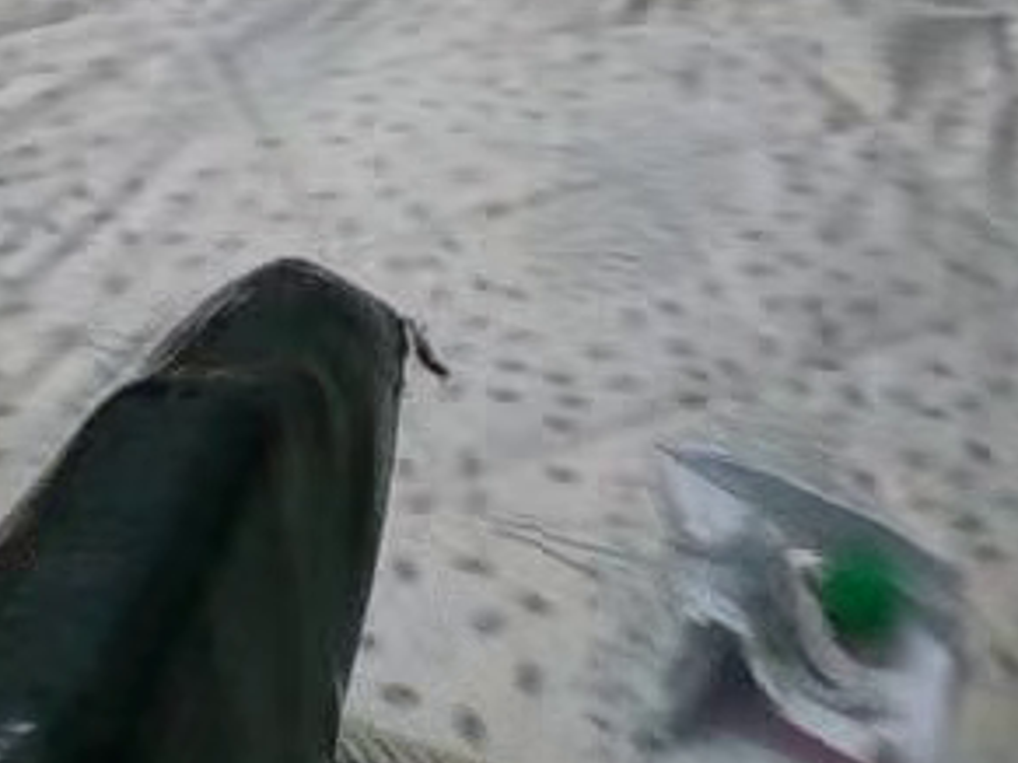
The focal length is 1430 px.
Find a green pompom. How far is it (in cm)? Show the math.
Location: (862, 589)
Endpoints: (840, 551), (884, 639)
Span in the image = sqrt((884 - 840)^2 + (639 - 551)^2) = 98 px
Physical span: about 2.1 cm
Depth = focal length * physical span / span in the image = 1430 * 2.1 / 98 = 30.6 cm
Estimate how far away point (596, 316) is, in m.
0.397
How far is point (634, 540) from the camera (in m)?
0.335
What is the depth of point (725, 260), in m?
0.418
